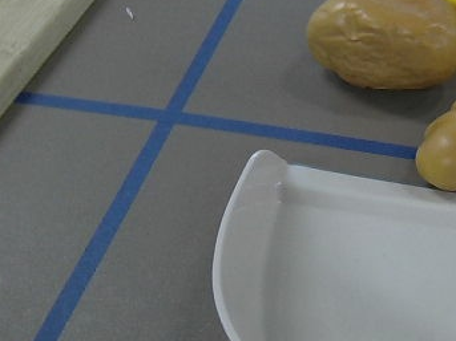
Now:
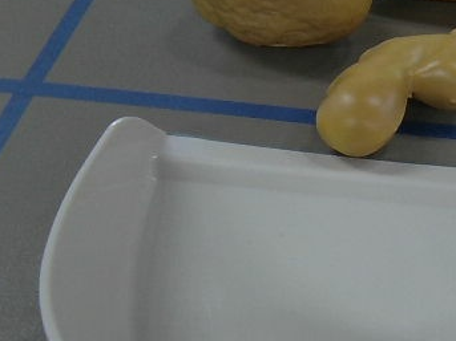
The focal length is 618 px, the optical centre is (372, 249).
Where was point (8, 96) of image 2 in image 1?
[153, 123]
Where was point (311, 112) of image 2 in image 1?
[409, 148]
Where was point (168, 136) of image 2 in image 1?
[290, 165]
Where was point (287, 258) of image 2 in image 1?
[389, 275]
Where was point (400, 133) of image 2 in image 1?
out of view
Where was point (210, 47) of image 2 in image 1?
[321, 86]
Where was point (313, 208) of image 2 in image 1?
[410, 234]
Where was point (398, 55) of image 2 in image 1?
out of view
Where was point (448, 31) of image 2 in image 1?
out of view
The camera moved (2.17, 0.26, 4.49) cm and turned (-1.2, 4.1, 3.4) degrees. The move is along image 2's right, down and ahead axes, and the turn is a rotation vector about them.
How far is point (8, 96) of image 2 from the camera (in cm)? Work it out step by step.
Match in image 1: (153, 123)
Lens distortion: small
With the camera's turn undone = (153, 123) rotated by (1.2, -4.1, -3.4) degrees = (93, 121)
Shift in x = 93 − 8 = 85 px
Pixels from centre = 93 − 372 = -279 px
Depth = (focal length × move right − pixels from centre × move ahead) ÷ shift = (618 × 2.17 − (-279) × 4.49) ÷ 85 = (1341.06 − (-1252.71)) ÷ 85 = 2593.77 ÷ 85 = 30.5 cm
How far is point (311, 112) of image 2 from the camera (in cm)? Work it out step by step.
Match in image 1: (409, 148)
Lens distortion: small
With the camera's turn undone = (409, 148) rotated by (1.2, -4.1, -3.4) degrees = (358, 134)
Shift in x = 358 − 311 = 47 px
Pixels from centre = 358 − 372 = -14 px
Depth = (focal length × move right − pixels from centre × move ahead) ÷ shift = (618 × 2.17 − (-14) × 4.49) ÷ 47 = (1341.06 − (-62.86)) ÷ 47 = 1403.92 ÷ 47 = 29.9 cm
